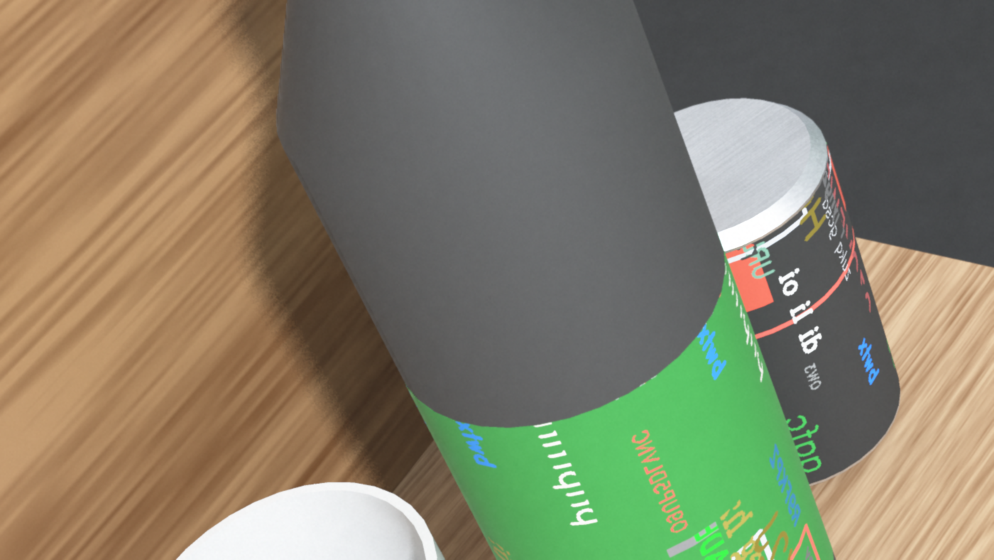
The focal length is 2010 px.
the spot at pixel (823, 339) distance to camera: 610 mm
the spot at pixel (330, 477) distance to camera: 687 mm
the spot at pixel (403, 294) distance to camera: 461 mm
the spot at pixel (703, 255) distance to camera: 481 mm
